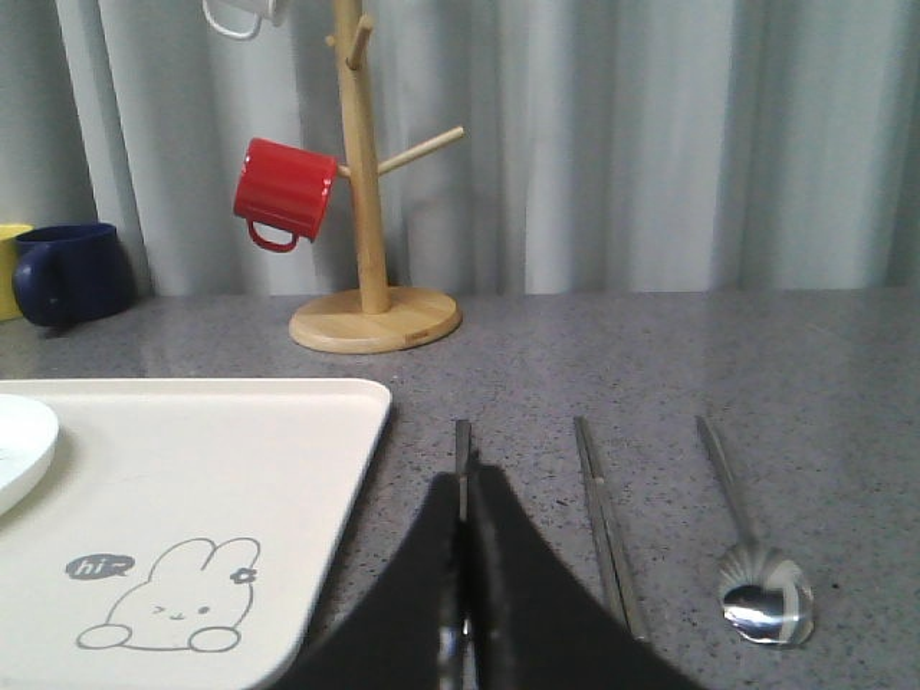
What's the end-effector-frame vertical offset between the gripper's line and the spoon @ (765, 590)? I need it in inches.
Offset is 5.3 inches down.
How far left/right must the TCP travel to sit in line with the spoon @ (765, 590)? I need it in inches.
4.9 inches to the right, more or less.
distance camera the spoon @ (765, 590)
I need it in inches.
I'd say 11.7 inches.
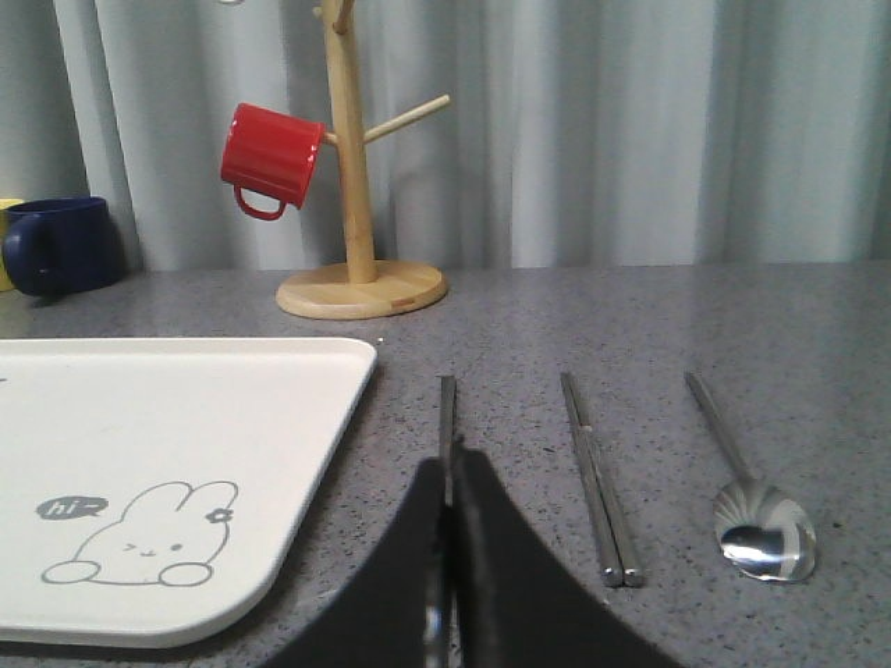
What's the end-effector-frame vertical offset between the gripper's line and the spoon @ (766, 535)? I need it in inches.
Offset is 4.1 inches down.
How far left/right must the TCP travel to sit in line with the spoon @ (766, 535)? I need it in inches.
4.9 inches to the right, more or less.
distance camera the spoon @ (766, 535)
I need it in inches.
I'd say 10.8 inches.
